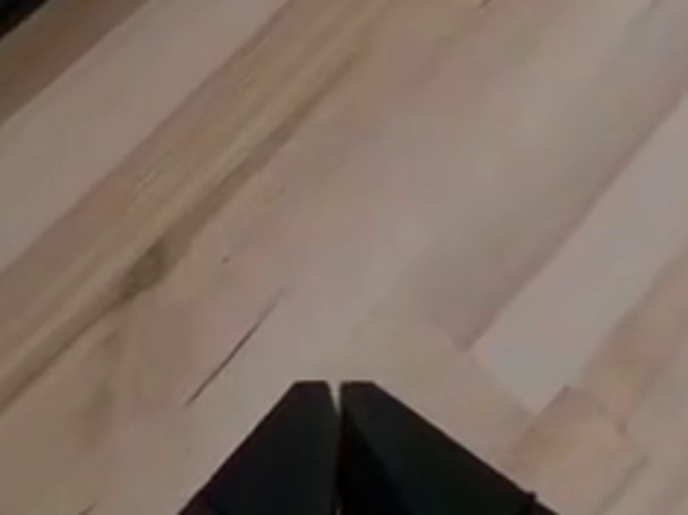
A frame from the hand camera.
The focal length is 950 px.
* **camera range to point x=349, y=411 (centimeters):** 10
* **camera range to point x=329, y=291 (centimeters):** 22
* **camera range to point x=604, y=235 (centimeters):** 24
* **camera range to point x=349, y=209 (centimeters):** 23
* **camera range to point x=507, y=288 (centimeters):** 23
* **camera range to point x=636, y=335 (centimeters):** 24
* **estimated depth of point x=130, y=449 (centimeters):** 20
